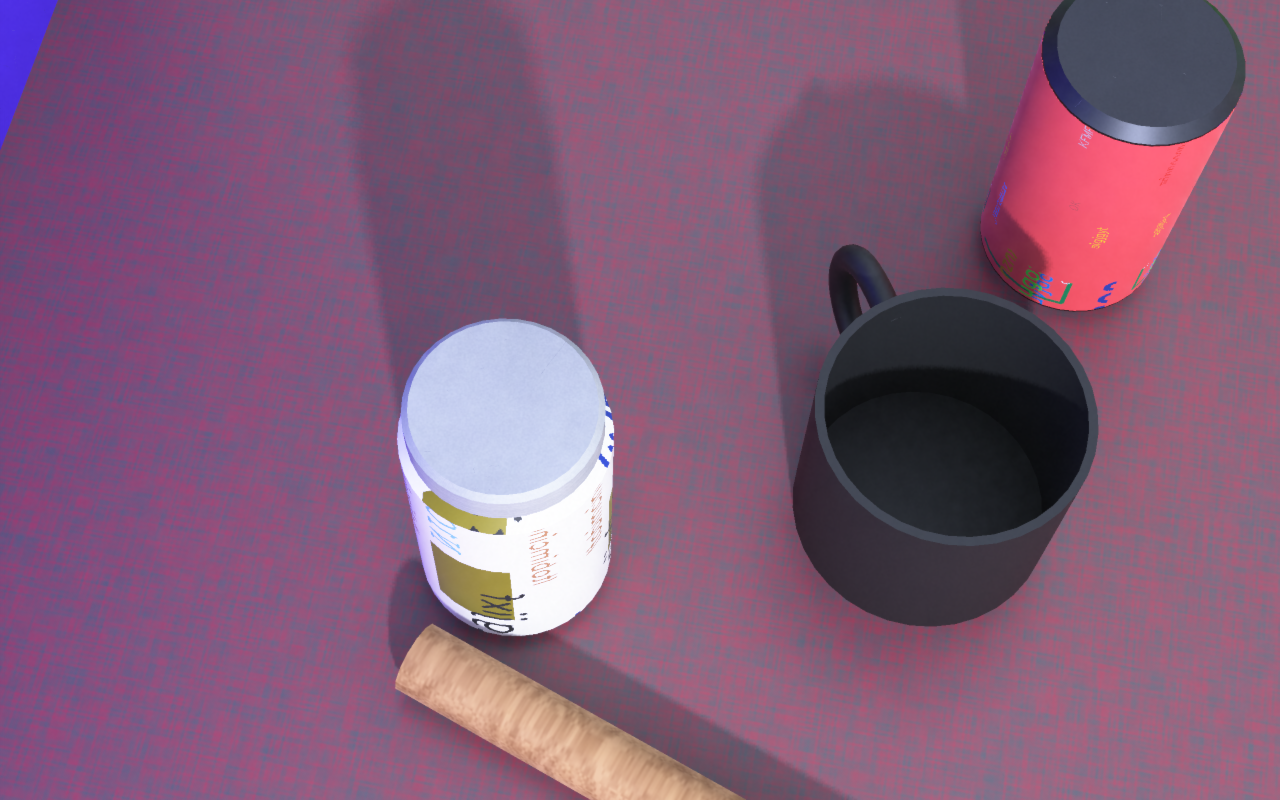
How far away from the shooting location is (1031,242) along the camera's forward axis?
2.321 feet

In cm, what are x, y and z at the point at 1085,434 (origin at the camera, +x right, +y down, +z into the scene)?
(14.3, 1.1, 63.9)

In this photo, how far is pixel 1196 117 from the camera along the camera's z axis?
24.91 inches

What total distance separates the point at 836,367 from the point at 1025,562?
89mm

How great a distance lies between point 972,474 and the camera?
2.320 feet

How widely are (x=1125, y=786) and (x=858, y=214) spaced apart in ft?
0.764

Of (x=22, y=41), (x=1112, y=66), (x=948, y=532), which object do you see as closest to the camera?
(x=1112, y=66)

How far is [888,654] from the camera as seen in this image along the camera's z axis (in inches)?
26.87

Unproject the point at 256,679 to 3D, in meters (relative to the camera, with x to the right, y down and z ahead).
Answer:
(-0.130, 0.094, 0.674)

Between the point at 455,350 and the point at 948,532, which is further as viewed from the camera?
the point at 948,532

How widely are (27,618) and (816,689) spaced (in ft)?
0.886

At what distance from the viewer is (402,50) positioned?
0.783 metres

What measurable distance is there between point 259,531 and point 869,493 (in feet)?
0.703

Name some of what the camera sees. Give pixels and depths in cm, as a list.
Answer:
- jar [509, 474]: 57.8 cm
- mug [937, 447]: 71.1 cm

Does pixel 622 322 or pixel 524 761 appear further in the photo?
pixel 622 322

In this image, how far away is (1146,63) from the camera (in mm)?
641

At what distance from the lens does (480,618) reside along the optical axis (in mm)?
665

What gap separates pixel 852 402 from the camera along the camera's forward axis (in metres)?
0.711
